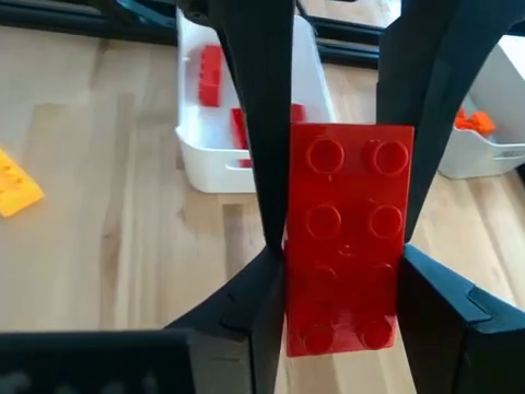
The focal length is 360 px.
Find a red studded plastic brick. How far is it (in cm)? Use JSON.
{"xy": [349, 158], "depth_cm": 8.7}
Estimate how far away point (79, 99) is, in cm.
36.3
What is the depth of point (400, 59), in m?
0.109
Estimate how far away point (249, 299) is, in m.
0.070
